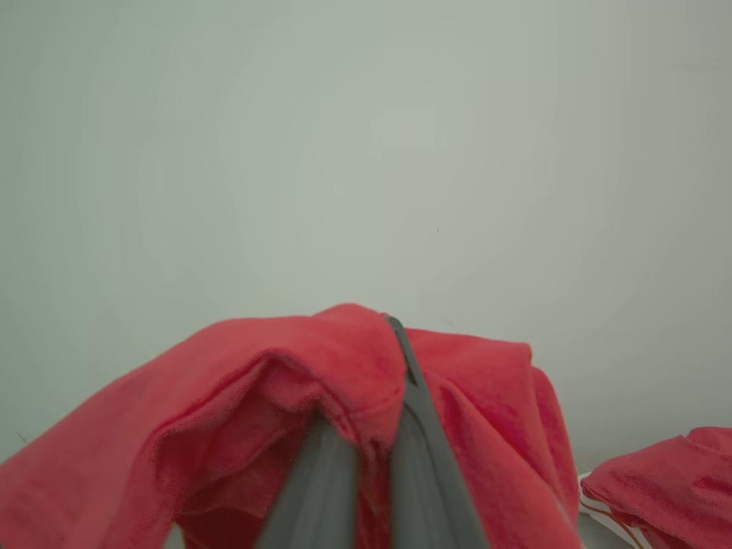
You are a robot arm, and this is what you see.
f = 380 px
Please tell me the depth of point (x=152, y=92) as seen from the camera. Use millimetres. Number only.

639

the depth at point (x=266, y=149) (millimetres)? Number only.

633

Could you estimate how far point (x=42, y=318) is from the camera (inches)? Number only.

28.8

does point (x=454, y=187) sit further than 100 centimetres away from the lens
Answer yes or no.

No.

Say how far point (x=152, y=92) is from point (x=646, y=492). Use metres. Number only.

0.826

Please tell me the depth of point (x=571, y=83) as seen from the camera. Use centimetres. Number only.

56.4

